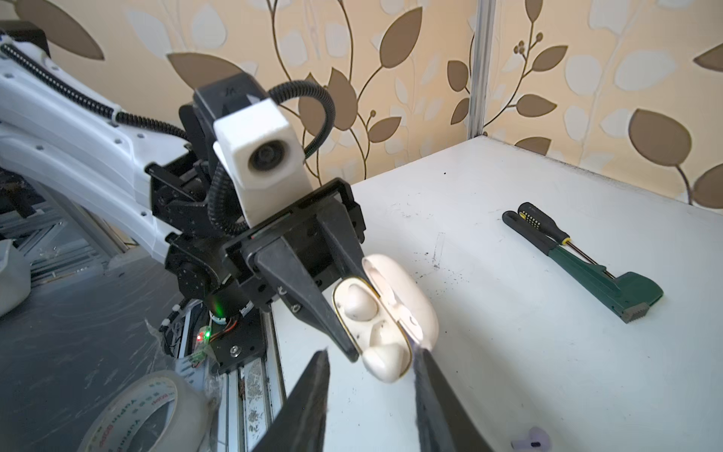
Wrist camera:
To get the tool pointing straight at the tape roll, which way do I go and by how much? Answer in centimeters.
left: 24.0 cm, down: 20.3 cm
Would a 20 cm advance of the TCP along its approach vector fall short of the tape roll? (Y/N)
N
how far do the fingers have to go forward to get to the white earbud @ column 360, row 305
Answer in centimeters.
3.9 cm
